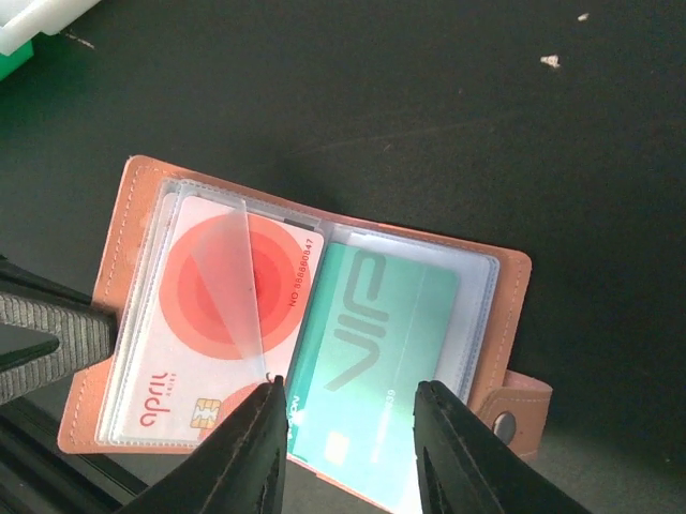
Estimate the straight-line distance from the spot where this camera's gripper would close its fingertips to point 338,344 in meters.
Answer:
0.07

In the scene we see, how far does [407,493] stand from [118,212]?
0.14m

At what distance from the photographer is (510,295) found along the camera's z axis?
146 millimetres

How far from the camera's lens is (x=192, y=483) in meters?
0.05

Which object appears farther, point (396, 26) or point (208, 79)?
point (208, 79)

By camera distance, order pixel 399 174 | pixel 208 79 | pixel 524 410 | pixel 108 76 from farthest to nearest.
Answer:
1. pixel 108 76
2. pixel 208 79
3. pixel 399 174
4. pixel 524 410

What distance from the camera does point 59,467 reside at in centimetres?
22.9

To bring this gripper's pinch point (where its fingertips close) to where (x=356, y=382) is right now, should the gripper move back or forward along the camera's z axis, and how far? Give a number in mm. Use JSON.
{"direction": "forward", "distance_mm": 65}

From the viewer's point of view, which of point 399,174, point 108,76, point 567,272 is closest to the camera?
point 567,272

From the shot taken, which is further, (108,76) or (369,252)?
(108,76)

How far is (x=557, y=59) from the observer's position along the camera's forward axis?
0.494ft

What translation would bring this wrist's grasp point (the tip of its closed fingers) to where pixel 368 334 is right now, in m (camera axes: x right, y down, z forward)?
(0.008, -0.004, 0.064)

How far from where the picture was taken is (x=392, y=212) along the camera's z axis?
0.555 ft

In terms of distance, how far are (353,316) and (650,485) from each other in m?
0.11

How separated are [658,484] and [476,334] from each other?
0.07 meters

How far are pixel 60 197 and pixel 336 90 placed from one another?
184 millimetres

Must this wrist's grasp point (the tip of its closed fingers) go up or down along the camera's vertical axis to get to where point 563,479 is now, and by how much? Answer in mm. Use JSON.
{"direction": "down", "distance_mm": 40}

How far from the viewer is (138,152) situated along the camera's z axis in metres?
0.23

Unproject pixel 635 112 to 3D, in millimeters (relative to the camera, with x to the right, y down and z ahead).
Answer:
(100, -49, 140)

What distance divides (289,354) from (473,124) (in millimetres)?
113

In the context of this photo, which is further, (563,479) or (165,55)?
(165,55)

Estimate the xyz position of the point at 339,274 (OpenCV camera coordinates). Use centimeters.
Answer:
(0.0, 0.6, 16.5)

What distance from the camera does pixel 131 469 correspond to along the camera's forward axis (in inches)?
8.23

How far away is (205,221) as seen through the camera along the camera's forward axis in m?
0.14

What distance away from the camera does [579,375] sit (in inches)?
5.44

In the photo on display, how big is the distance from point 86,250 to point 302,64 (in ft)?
0.52

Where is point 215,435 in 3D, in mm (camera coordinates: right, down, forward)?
(-20, 28, 67)
